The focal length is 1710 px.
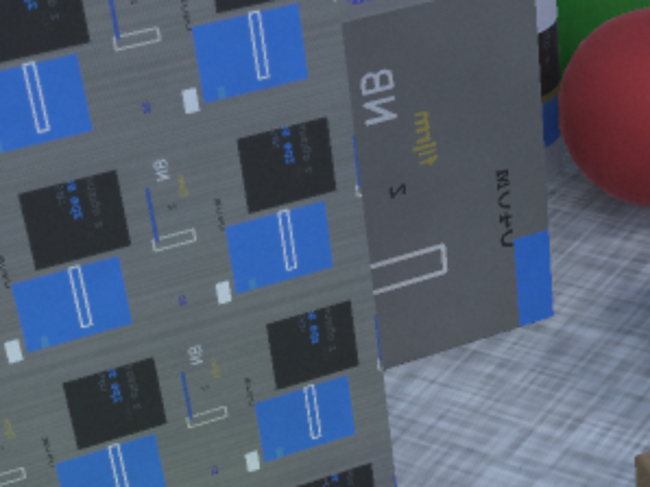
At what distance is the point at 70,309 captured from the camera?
438 millimetres

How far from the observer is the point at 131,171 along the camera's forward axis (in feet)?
1.40

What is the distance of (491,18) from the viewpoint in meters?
0.53

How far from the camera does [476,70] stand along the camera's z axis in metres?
0.54

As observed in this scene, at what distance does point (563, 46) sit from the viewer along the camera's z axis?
69.2 centimetres

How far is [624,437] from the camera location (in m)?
0.53

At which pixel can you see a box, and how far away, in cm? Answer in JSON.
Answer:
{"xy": [446, 132], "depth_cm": 54.3}
